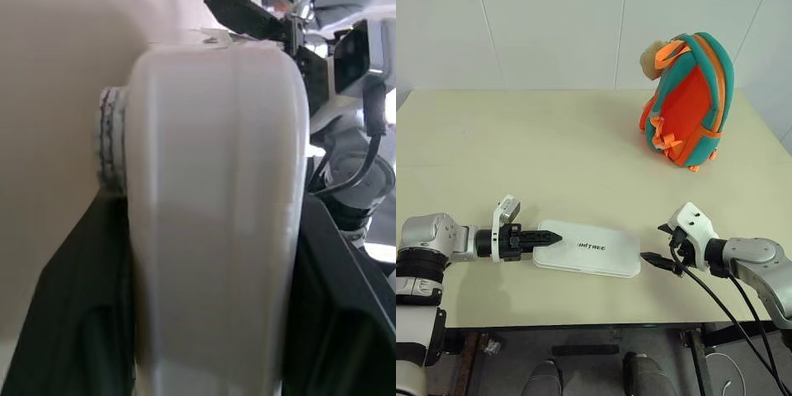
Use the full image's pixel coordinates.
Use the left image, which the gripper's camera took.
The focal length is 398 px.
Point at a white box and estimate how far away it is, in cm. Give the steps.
Location: (214, 215)
Edge pixels: (129, 219), (299, 219)
Size in pixels = 299 − 129 = 170 px
True size ≈ 2.7 cm
Depth = focal length × true size / size in pixels = 398 × 2.7 / 170 = 6.3 cm
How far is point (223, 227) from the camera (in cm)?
6.2
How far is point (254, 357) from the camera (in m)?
0.065
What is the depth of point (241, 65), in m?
0.062
